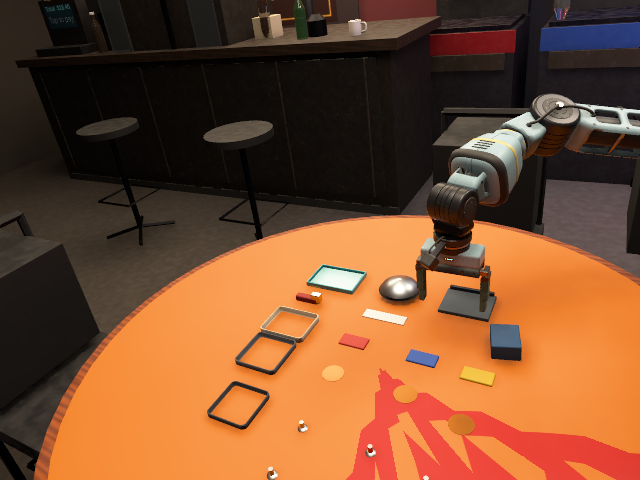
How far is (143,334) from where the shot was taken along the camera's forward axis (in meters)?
1.181

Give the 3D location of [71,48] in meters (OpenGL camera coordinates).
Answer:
(-1.920, 1.480, -3.859)

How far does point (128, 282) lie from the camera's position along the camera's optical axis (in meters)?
2.835

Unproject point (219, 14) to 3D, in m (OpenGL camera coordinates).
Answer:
(-0.624, 1.399, -3.099)

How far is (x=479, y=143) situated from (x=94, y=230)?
321.6cm

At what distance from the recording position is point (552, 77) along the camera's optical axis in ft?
9.966

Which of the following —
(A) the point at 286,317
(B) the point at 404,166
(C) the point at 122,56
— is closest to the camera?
(A) the point at 286,317

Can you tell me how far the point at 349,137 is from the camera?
3.024 meters

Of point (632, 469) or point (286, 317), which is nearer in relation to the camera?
point (632, 469)

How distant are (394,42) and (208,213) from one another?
172.9 centimetres

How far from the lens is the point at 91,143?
4220mm

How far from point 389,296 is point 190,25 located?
2.762 m

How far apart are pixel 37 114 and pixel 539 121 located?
5.552 m

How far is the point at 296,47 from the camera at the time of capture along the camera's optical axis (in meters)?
2.861

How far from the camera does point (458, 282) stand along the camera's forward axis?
1.207 m

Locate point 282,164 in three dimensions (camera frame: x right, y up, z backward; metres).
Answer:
(-0.253, 0.509, -3.365)

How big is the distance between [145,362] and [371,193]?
224.0 centimetres

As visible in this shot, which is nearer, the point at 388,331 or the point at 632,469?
the point at 632,469

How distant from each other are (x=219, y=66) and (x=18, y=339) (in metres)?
2.333

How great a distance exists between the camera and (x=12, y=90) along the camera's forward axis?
196.02 inches

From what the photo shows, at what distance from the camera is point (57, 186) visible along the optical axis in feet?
14.666

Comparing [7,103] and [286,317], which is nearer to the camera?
[286,317]

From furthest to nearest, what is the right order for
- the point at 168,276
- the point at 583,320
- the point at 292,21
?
the point at 292,21 > the point at 168,276 > the point at 583,320
